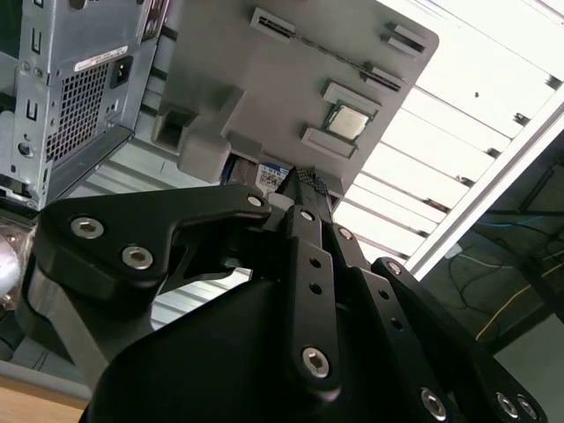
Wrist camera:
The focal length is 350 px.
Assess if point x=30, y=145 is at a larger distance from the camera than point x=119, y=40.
no

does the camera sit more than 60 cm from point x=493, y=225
yes

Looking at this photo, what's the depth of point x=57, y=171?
26.0 cm

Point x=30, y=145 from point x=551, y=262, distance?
178.2 cm

